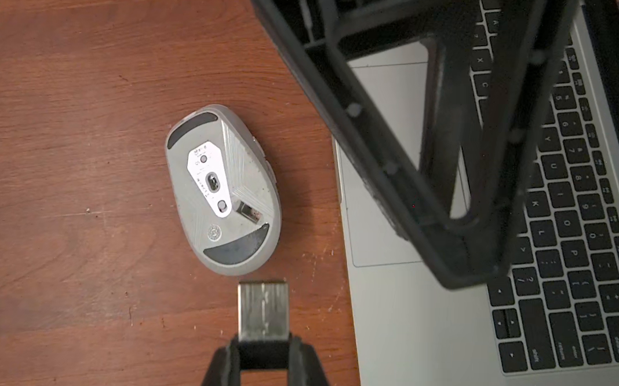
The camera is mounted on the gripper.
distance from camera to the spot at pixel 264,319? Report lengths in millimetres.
99 mm
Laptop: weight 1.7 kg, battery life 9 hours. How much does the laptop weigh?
The laptop weighs 1.7 kg.
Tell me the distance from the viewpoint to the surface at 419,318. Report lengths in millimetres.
283 mm
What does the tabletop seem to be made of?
Reddish-brown wood
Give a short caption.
Upturned mouse beside a laptop
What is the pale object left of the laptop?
It is a computer mouse lying upside down.
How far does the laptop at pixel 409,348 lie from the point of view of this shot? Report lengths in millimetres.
281 mm
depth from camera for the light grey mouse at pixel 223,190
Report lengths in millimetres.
242 mm
